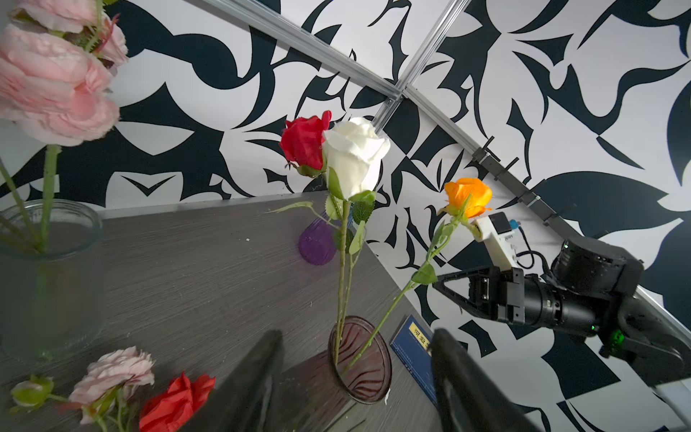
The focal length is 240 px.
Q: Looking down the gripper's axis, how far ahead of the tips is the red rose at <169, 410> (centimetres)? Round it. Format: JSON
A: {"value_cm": 10}
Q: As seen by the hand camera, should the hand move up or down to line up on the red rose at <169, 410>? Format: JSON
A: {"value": "down"}
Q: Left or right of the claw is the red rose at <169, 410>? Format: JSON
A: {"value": "left"}
